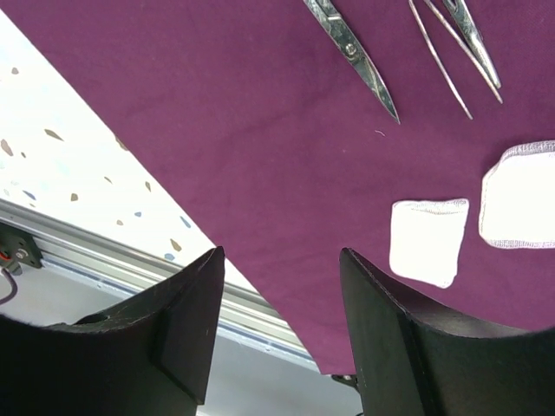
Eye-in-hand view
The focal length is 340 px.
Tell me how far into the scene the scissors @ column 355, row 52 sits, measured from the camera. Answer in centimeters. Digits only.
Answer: 17.4
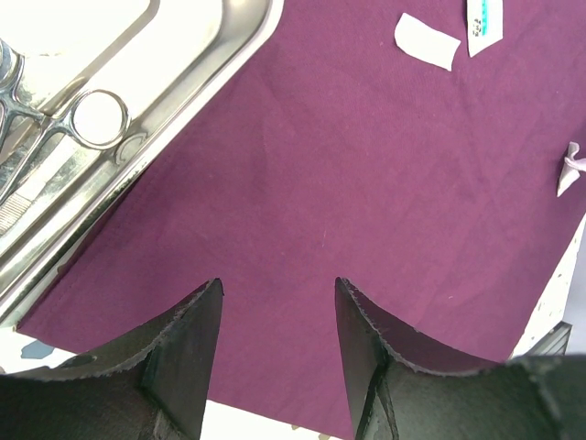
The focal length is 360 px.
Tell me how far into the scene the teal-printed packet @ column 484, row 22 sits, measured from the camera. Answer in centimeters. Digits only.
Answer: 30.2
